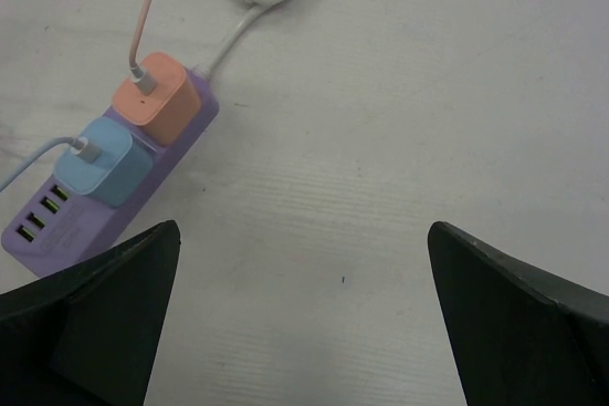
**Which direction in the camera image, right or left, would you advise sending the gripper so it ends up nearer the purple socket strip?**
Left

**In normalised coordinates running from -1 at the right edge to +1 at the left edge, is the purple socket strip's horizontal coordinate positive or negative?**
Positive

**With respect to the plug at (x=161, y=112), does a leftward slide of the gripper in the camera image move it away from it or toward it?**
Toward it

**Reading the camera's view from left to right, is the gripper reached after the plug?**
Yes

